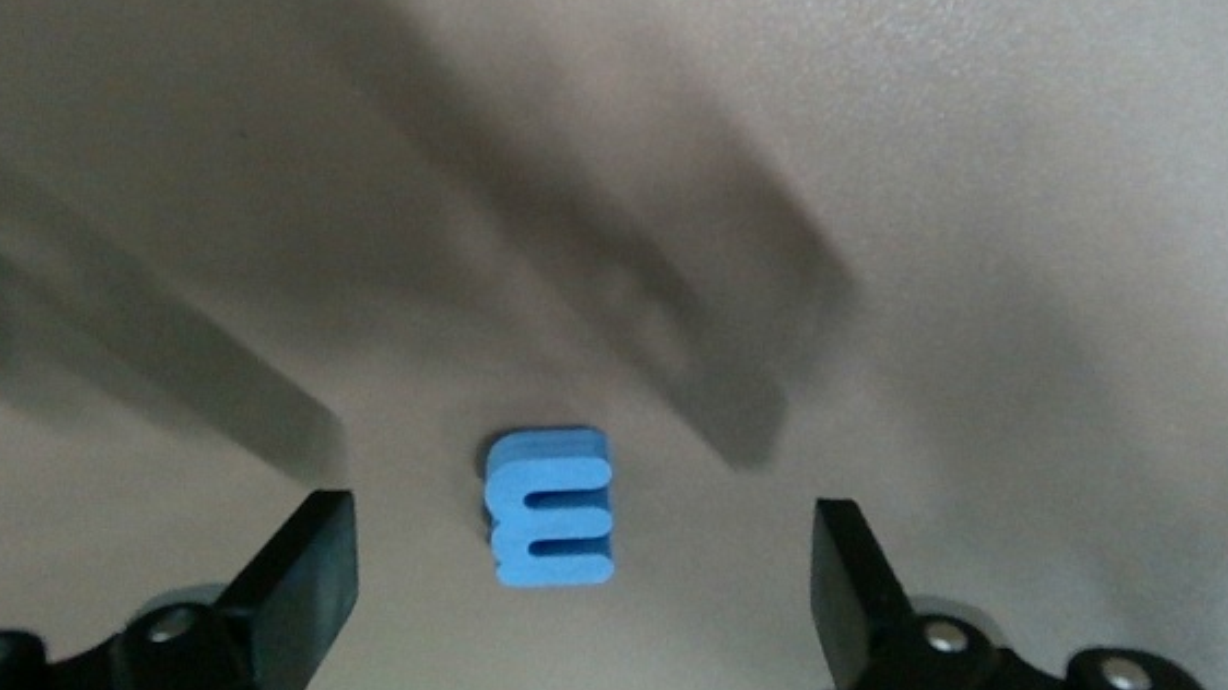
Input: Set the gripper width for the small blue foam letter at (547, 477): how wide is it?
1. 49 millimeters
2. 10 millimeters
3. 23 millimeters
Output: 3
